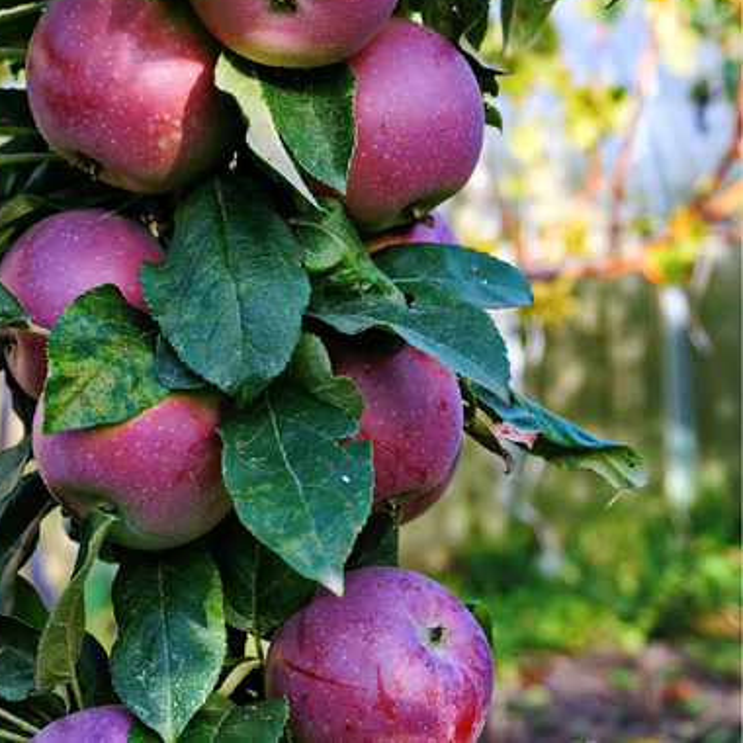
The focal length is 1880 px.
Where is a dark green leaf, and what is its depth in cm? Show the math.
Position in the image: (229, 288)
Endpoints: (219, 178), (241, 399)
Size in pixels = sqrt((241 - 219)^2 + (399 - 178)^2) = 222 px
Real size ≈ 7.3 cm
Distance = focal length * real size / size in pixels = 1880 * 7.3 / 222 = 61.8 cm
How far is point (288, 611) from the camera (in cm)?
64.7
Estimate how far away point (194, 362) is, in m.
0.601
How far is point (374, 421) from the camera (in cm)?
64.5
